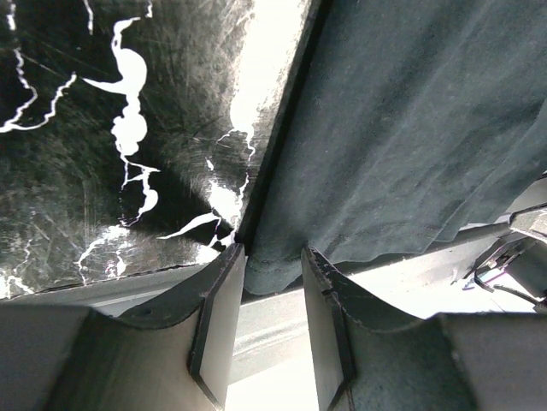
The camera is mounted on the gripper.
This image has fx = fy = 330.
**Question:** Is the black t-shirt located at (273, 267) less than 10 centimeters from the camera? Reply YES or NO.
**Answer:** NO

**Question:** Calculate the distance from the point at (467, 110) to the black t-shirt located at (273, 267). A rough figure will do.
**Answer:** About 12 centimeters apart.

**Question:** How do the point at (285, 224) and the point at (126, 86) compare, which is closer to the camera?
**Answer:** Should be the point at (126, 86).

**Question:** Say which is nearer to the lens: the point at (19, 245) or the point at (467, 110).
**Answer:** Closer: the point at (19, 245)

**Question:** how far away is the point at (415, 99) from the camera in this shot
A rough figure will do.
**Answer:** Maybe 13 centimeters.

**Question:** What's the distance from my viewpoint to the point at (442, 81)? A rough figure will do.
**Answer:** The depth is 14 centimeters.

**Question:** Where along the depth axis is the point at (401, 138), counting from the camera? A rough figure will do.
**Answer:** About 15 centimeters.

